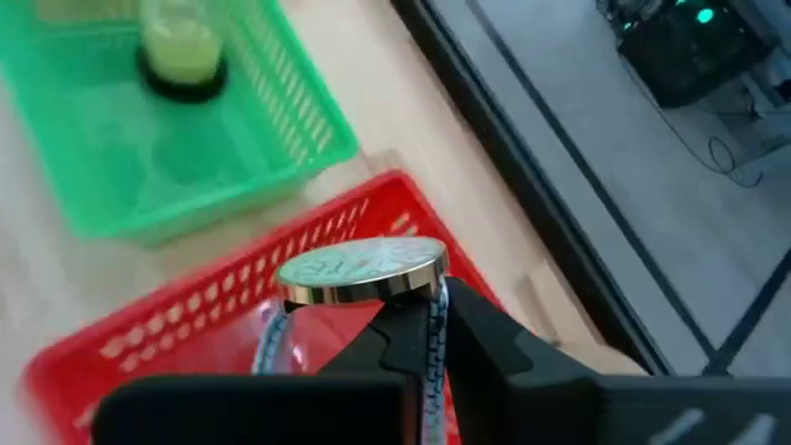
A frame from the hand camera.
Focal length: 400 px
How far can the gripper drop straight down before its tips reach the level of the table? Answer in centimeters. 11.4 centimeters
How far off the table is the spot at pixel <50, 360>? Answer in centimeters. 5.8 centimeters
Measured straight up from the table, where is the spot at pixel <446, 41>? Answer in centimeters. 1.8 centimeters
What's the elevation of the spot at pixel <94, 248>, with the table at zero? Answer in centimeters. 0.0 centimeters
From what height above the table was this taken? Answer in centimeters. 20.8 centimeters
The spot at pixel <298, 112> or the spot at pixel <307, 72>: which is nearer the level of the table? the spot at pixel <298, 112>
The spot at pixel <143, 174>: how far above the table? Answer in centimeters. 0.0 centimeters
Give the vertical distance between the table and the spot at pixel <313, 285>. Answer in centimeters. 13.0 centimeters
